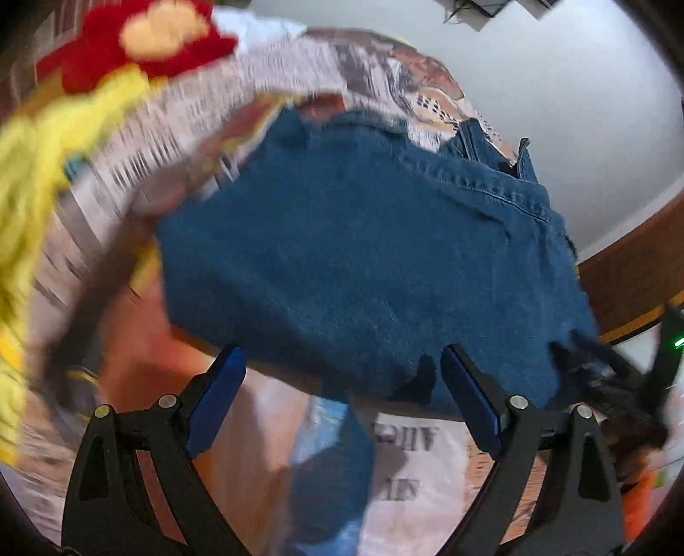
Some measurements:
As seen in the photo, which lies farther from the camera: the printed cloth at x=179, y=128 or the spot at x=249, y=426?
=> The printed cloth at x=179, y=128
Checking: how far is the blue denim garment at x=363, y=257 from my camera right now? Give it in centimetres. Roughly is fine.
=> 15 cm
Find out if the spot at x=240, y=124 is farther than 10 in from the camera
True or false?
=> False
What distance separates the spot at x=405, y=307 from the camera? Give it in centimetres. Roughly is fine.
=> 14 cm
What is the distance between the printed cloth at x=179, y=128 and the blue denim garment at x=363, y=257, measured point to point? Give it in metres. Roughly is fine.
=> 0.18 m
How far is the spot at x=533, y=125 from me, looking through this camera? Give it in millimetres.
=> 1034 mm
